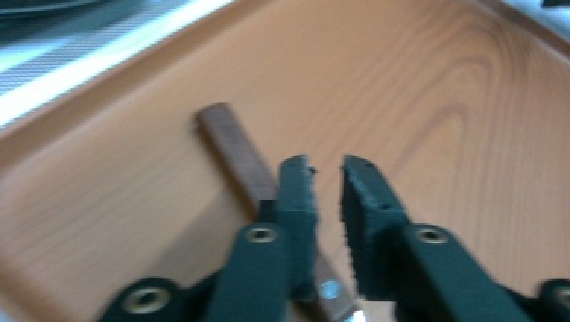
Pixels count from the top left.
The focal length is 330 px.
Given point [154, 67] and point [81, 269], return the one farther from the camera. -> Point [154, 67]
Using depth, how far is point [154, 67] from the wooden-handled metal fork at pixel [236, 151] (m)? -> 0.059 meters
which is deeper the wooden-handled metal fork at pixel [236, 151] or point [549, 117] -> Point [549, 117]
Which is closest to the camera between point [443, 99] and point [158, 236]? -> Point [158, 236]
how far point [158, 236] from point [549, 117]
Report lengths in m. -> 0.267 meters
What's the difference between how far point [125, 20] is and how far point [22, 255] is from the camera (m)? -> 0.071 meters
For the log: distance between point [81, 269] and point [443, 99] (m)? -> 0.207 meters
